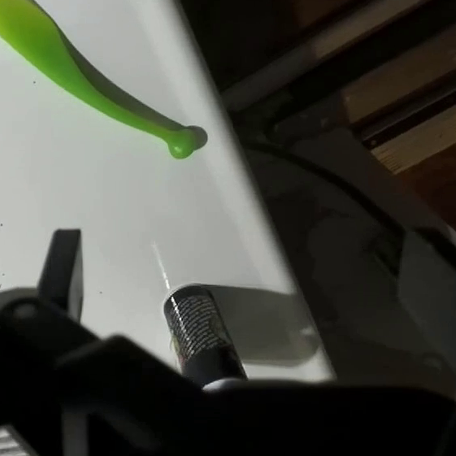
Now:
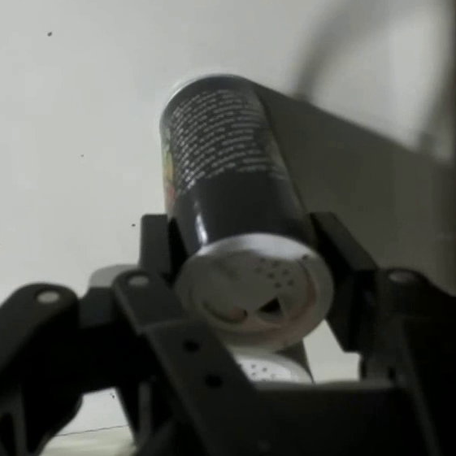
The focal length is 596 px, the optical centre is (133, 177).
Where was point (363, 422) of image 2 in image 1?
on the gripper
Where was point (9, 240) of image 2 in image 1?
hidden
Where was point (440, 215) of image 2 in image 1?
[308, 316]
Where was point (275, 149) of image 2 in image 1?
[222, 330]
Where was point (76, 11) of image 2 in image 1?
[117, 282]
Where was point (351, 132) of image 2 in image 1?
[254, 294]
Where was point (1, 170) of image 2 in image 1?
hidden
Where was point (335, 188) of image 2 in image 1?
[254, 318]
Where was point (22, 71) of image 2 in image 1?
[95, 310]
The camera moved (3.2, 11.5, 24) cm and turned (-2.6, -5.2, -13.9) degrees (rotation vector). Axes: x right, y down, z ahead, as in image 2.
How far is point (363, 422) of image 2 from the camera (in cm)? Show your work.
Match in image 1: it moves with the camera, so can't triangulate
Depth ≈ 8.8 cm
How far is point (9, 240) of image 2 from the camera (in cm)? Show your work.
Match in image 1: hidden, so can't triangulate
Depth ≈ 26.6 cm
